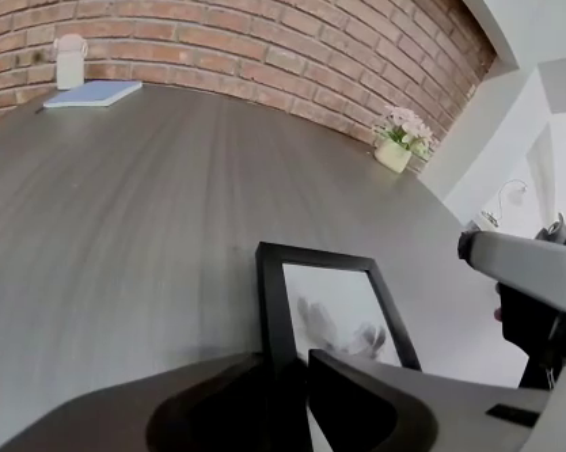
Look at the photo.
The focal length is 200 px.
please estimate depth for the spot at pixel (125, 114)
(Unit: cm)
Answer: Close to 27.2 cm.
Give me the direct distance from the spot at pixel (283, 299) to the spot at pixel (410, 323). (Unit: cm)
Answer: Somewhere around 12.2 cm.
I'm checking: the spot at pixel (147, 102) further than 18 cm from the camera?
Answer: yes
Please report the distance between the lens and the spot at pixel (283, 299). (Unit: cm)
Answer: I'd estimate 12.5 cm.
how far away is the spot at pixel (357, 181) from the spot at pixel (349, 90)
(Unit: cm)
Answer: I get 44.7 cm.
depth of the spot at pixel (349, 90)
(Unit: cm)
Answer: 60.7 cm.
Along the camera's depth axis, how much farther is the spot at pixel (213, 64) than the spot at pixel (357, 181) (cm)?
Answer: Just about 11.5 cm.
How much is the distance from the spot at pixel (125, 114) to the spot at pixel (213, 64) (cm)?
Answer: ~34.5 cm
